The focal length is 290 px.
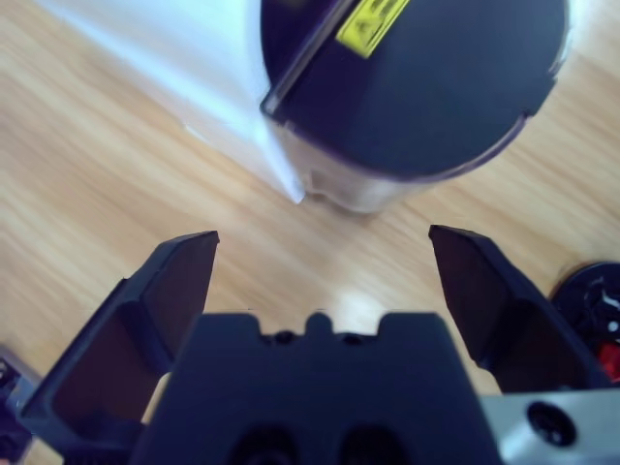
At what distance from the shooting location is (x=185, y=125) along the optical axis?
10.22 inches

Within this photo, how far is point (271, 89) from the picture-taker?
8.8cm

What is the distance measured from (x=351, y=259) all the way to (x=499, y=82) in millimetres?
182

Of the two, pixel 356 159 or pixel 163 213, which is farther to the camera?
pixel 163 213

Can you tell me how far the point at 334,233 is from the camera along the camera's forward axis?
25.7 centimetres

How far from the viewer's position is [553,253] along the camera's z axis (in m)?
0.251

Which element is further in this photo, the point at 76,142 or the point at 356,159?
the point at 76,142

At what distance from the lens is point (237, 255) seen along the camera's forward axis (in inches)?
10.16

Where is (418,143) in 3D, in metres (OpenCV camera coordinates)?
(0.031, -0.031, 0.087)

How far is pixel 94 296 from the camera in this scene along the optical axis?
260 millimetres

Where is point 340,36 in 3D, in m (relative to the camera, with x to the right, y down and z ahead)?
(0.007, -0.065, 0.089)

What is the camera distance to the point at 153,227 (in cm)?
26.0

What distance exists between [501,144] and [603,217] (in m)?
0.257

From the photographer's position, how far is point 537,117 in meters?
0.253

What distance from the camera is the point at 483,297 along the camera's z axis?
90 millimetres

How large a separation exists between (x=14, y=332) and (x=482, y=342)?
0.384 m

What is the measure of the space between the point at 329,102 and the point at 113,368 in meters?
0.093

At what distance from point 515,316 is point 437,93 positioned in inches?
2.71

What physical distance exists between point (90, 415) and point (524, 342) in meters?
0.107

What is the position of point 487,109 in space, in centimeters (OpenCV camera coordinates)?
(5.1, -4.1, 8.7)
